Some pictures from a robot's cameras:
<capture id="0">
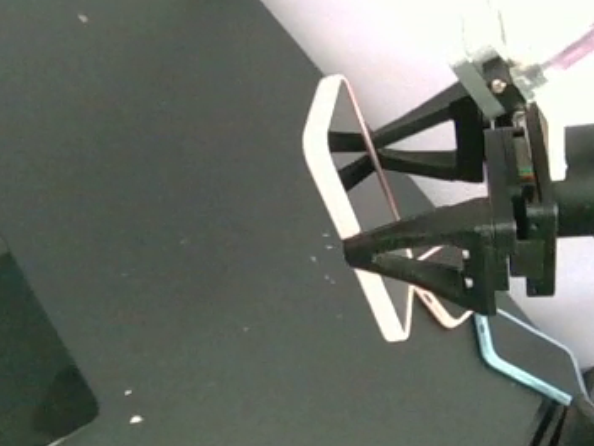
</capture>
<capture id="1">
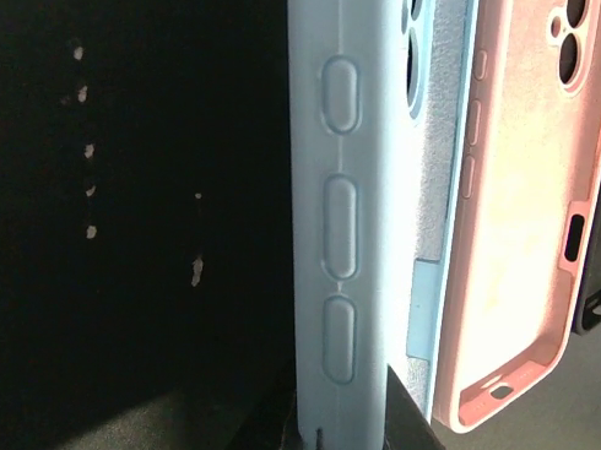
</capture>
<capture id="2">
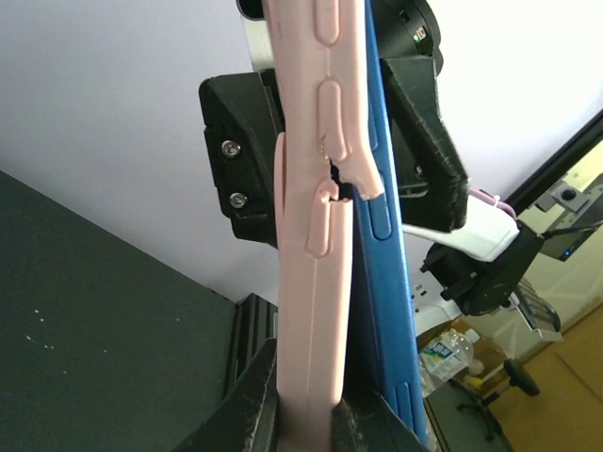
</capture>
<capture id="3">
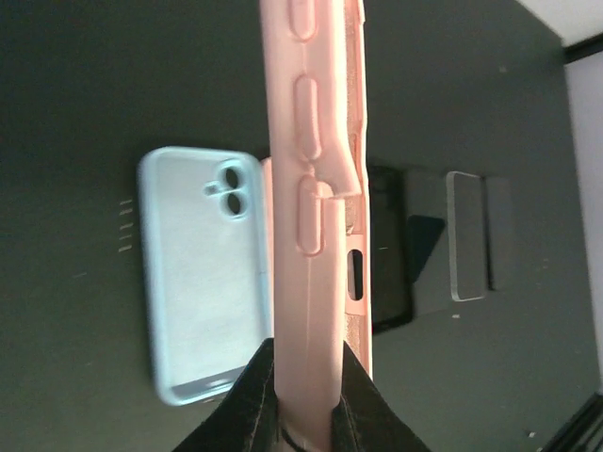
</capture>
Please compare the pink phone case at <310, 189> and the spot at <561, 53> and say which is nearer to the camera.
pink phone case at <310, 189>

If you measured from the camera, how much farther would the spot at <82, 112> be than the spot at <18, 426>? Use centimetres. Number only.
2.6

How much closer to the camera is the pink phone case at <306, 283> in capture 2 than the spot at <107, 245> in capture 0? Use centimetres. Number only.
41.0

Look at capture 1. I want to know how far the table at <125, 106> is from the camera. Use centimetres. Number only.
7.6

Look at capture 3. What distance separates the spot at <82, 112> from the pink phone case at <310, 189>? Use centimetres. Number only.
19.4

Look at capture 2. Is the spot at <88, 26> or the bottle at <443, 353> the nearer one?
spot at <88, 26>

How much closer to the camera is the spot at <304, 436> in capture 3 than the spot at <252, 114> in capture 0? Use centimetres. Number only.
62.0

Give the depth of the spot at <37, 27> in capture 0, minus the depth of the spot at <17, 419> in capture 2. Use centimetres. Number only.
19.9

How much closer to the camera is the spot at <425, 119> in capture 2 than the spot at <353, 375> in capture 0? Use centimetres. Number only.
42.7

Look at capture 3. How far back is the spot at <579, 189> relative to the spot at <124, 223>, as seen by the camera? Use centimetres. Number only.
51.6

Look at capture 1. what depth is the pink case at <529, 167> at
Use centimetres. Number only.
15.0

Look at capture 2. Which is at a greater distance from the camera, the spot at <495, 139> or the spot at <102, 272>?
spot at <495, 139>

